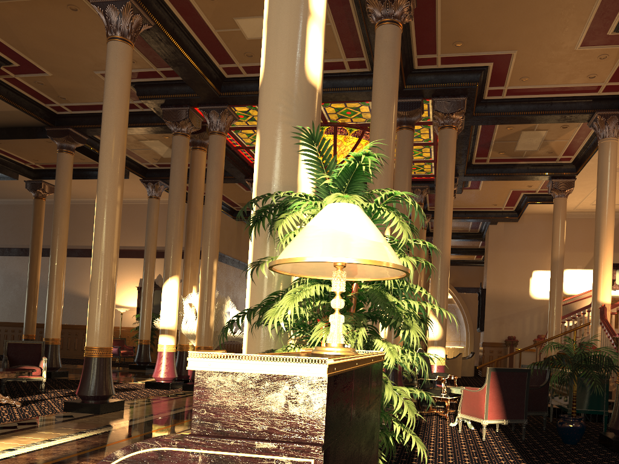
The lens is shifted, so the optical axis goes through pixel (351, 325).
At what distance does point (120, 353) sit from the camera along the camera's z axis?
60.3 ft

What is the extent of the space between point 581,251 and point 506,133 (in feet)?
29.3

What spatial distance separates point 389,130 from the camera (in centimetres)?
686

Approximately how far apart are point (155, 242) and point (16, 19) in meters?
8.19

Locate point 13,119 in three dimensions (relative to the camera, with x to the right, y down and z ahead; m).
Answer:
(-8.50, -5.14, 13.13)

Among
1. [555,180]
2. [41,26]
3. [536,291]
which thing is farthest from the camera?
[536,291]

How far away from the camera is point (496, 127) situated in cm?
1201

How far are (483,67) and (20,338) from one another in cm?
2006

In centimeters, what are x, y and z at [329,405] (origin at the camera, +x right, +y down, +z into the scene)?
(-4, 14, 90)

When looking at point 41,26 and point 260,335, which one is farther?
point 41,26

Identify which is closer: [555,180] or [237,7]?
[237,7]

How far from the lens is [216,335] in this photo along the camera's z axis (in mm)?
11517

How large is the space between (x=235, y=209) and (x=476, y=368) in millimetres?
14523

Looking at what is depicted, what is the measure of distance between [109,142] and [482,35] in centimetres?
602

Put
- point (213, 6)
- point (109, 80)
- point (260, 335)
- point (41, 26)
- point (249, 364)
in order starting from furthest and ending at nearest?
point (41, 26) > point (213, 6) > point (109, 80) > point (260, 335) > point (249, 364)

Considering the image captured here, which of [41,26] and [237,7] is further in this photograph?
[41,26]

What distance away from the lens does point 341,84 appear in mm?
10005

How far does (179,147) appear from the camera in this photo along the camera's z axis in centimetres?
1106

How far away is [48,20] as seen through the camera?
8615 millimetres

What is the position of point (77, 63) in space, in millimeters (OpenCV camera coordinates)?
(-5249, -4978, 9963)

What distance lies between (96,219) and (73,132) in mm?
6514

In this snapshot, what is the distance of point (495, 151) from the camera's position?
44.6 feet

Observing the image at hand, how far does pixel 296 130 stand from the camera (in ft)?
9.14
